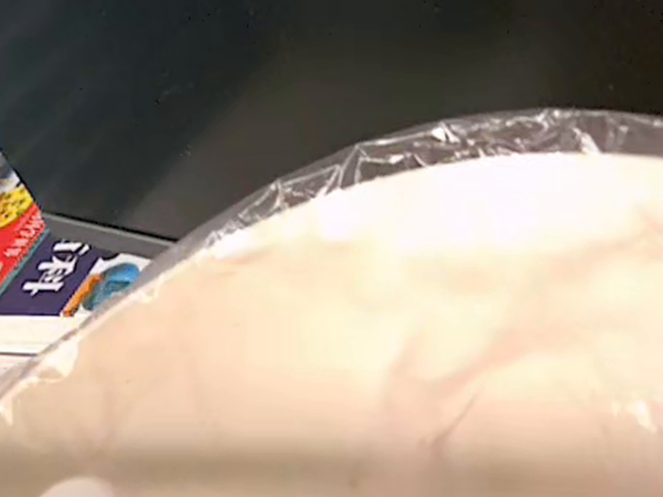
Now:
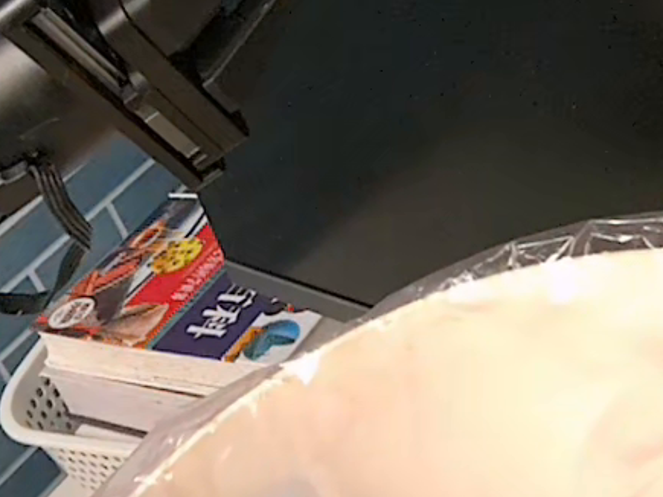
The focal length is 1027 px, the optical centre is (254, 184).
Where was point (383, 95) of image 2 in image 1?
[152, 17]
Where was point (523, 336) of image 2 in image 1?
[308, 273]
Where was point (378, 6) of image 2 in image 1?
out of view
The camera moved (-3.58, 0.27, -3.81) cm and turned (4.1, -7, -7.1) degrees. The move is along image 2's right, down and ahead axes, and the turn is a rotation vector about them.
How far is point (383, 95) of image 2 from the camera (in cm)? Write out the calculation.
Same point in image 1: (152, 17)
Lens distortion: small, but non-square pixels can throw off triangulation
Depth by eye ~ 39.1 cm
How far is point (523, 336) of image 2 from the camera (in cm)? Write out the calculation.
Same point in image 1: (308, 273)
Lens distortion: small, but non-square pixels can throw off triangulation
Depth by eye ~ 29.7 cm
